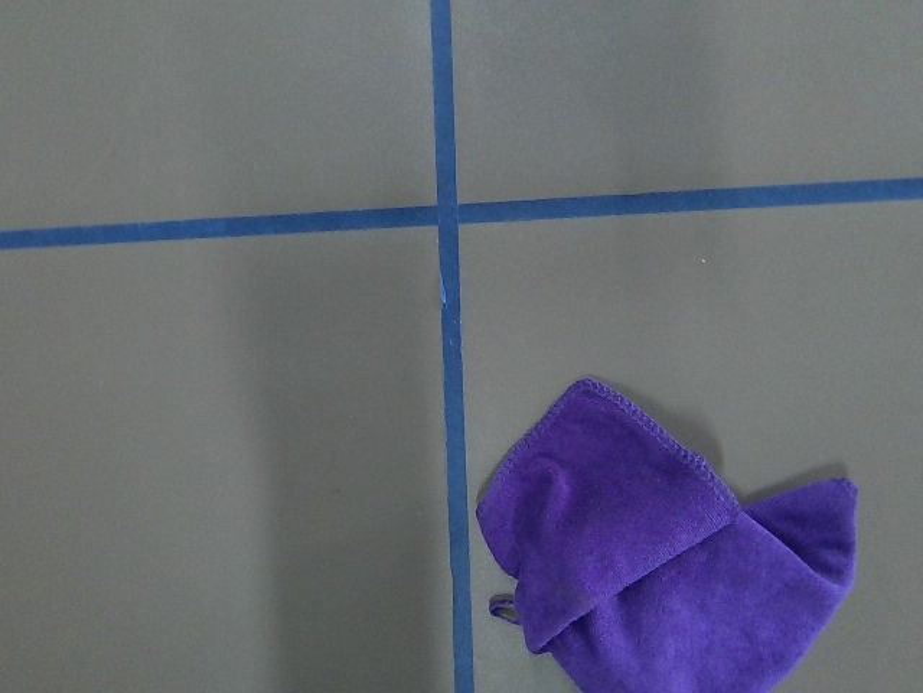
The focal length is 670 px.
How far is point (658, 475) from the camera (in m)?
0.310
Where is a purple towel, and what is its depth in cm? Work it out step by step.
Pixel: (661, 588)
Opposite edges: (487, 495), (821, 628)
Size in pixels = sqrt((821 - 487)**2 + (628 - 495)**2) = 360 px
True size ~ 16.7 cm
Distance = focal length * true size / size in pixels = 670 * 16.7 / 360 = 31.1 cm
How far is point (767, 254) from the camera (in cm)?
31.9
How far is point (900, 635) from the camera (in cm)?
32.5
